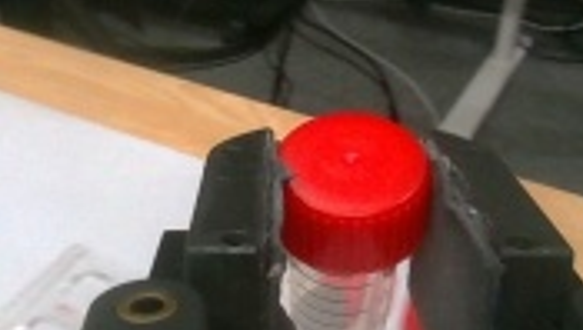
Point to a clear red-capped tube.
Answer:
[348,308]

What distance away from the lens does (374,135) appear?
3.46 inches

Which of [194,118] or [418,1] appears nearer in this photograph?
[194,118]

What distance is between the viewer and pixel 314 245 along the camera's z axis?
0.082m

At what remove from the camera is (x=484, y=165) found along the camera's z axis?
0.082m

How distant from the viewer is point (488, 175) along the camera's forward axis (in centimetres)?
8.0

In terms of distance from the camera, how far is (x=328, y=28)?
1909 mm

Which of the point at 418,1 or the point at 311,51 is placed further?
the point at 311,51

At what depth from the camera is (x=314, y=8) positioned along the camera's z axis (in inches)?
78.74

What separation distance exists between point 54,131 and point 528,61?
1.509 m

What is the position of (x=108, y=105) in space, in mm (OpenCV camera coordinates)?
(-130, -43, 510)

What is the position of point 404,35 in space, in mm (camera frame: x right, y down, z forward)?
(294, -339, 1888)

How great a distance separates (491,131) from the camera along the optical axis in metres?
1.537

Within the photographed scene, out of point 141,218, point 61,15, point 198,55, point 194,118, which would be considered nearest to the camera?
point 141,218

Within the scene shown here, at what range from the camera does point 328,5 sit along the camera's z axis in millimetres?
2018

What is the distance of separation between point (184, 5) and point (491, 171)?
63.28 inches

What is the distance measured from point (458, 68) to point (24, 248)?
1.518 metres

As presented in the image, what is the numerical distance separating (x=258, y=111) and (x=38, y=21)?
1.274m
